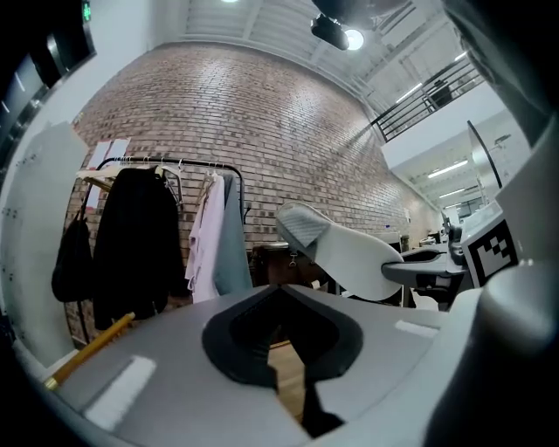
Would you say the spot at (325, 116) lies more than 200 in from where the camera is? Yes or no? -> no
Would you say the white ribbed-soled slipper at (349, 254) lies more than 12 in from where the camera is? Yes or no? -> no
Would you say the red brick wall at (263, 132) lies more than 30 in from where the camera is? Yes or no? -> yes
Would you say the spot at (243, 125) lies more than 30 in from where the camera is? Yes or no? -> yes
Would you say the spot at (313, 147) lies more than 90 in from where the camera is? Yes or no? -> no
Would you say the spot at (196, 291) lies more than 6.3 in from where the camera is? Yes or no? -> yes
